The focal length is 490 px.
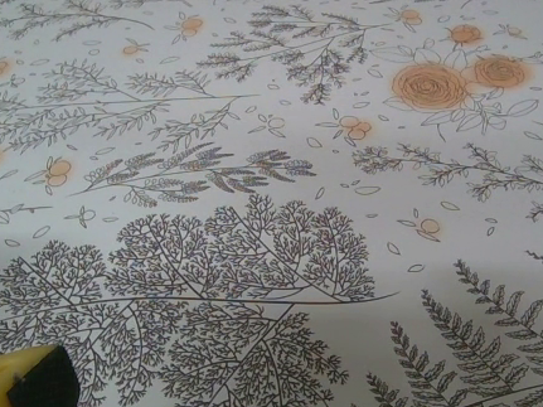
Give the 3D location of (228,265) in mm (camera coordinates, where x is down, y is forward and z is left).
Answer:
(25, 201, 17)

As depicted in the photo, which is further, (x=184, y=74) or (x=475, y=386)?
(x=184, y=74)

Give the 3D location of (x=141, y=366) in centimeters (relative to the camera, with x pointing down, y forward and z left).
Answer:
(5.7, 17.9, 4.5)

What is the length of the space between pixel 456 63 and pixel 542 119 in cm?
5.9

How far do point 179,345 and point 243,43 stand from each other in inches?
7.39

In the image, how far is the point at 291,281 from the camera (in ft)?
0.635

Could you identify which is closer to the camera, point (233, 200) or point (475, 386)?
point (475, 386)

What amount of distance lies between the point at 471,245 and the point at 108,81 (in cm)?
21.4

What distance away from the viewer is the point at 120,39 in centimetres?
31.1

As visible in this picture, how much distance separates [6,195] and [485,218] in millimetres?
216

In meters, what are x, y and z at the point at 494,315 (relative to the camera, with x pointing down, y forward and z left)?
(0.041, 0.175, -0.081)

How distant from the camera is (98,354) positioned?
0.184 metres

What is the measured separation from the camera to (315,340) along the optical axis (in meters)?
0.177

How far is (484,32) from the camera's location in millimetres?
283

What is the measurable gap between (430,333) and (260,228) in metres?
0.080

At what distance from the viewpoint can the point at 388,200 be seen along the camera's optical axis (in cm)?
21.2

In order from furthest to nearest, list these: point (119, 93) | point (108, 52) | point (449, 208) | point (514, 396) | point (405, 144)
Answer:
point (108, 52), point (119, 93), point (405, 144), point (449, 208), point (514, 396)

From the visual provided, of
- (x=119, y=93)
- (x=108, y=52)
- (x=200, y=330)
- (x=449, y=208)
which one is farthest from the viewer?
(x=108, y=52)

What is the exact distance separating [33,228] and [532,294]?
0.207 m

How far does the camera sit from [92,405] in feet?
0.567

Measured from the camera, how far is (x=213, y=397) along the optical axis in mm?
170

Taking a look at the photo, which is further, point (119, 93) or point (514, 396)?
point (119, 93)

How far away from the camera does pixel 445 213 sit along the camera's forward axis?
205 millimetres
